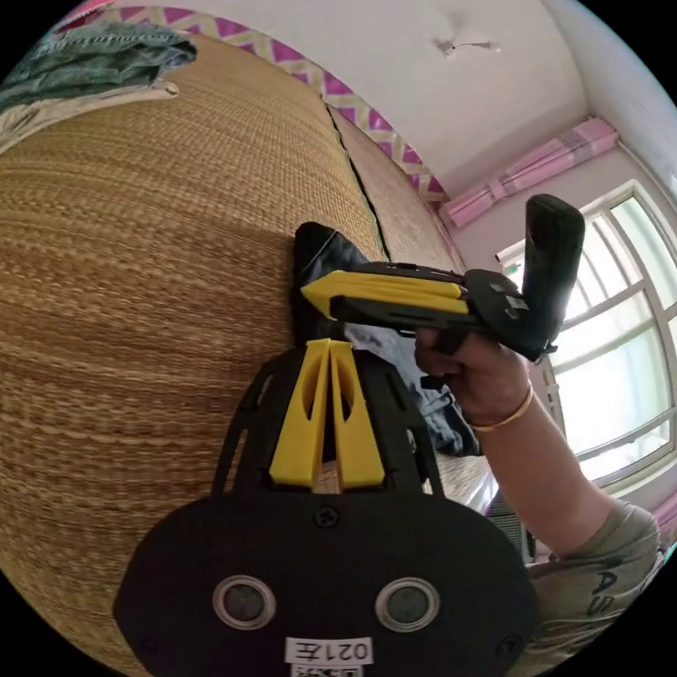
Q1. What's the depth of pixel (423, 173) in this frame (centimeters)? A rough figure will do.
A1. 165 cm

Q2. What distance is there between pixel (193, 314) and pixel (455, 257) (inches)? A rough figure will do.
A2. 65 in

